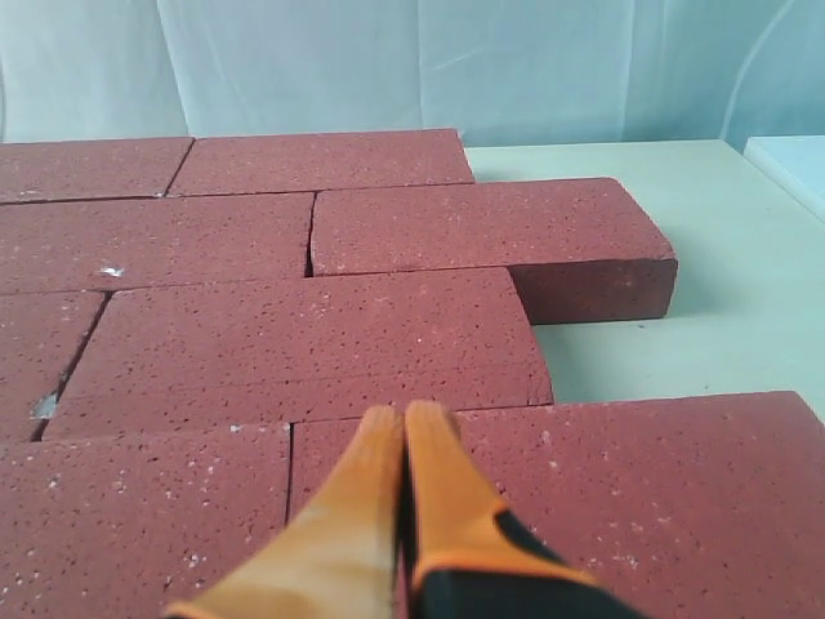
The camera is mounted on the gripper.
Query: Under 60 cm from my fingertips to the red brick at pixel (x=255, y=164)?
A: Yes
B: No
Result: A
